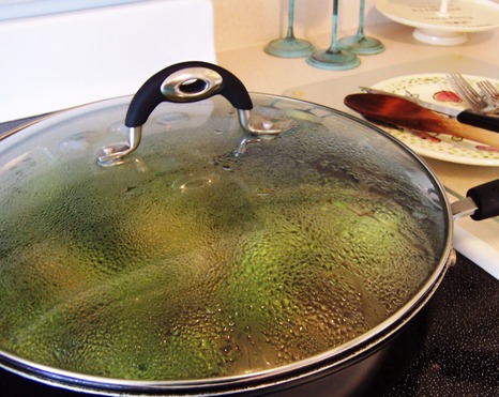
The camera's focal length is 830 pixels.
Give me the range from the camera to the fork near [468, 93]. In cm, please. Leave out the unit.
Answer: 83.3
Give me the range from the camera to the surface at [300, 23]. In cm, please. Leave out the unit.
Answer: 106.7
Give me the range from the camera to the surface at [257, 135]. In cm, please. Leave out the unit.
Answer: 62.3
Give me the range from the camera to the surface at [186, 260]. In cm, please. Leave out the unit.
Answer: 53.6
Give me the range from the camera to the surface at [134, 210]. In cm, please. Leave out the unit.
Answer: 56.0
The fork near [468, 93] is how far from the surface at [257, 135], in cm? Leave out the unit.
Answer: 30.6
